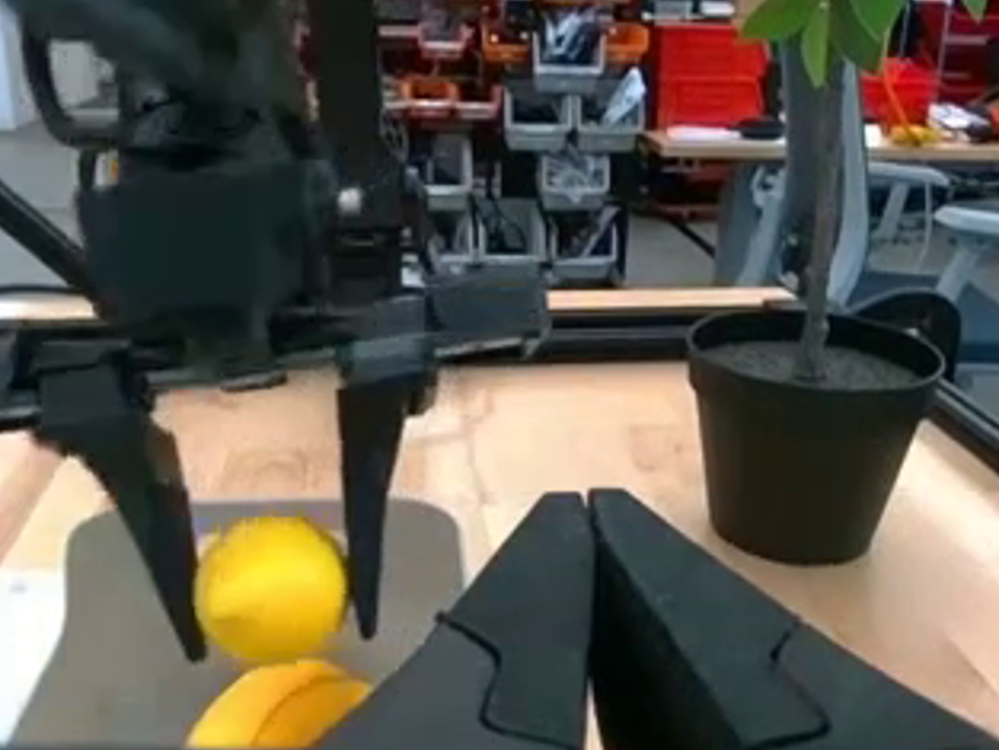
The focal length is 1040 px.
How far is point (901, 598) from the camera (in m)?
0.47
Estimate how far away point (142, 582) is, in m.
0.38
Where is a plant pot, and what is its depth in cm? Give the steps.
Location: (805, 445)
Edges: (703, 437), (911, 437)
Size in the image = 911 - 703 = 208 px
Physical size ~ 9.2 cm
Depth = focal length * physical size / size in the image = 1040 * 9.2 / 208 = 46.0 cm
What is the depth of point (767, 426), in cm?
46.5
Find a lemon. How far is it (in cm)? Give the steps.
Location: (272, 576)
Edges: (196, 590), (346, 590)
Size in the image = 346 - 196 = 150 px
Physical size ~ 4.1 cm
Depth = focal length * physical size / size in the image = 1040 * 4.1 / 150 = 28.4 cm
